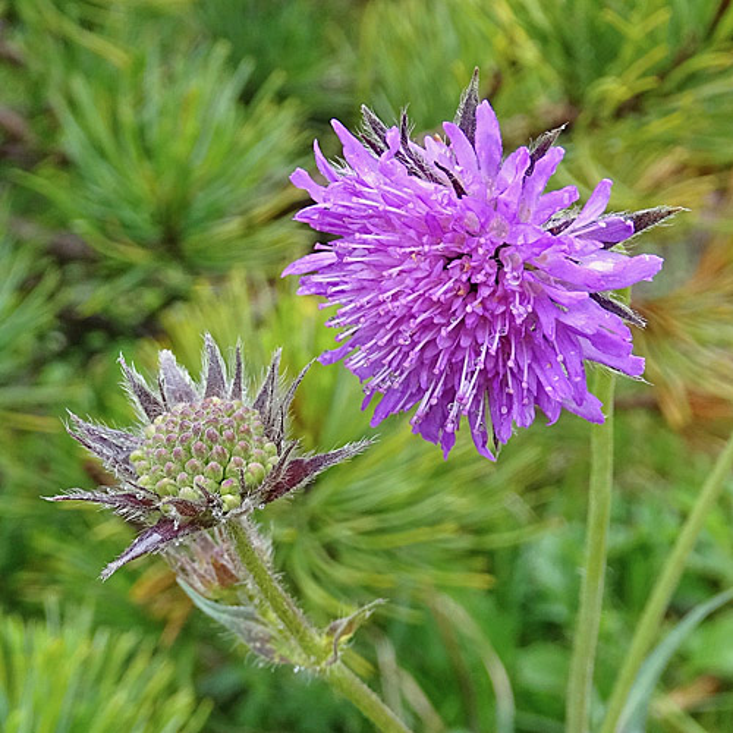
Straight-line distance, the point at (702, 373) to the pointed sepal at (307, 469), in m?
That's roughly 0.081 m.
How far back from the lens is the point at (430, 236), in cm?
14.2 cm or so.
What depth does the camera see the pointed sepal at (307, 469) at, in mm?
Depth: 137 mm.
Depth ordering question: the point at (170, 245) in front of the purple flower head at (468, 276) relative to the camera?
no
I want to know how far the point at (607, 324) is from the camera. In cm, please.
About 13.5 cm from the camera.
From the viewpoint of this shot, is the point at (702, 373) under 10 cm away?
no
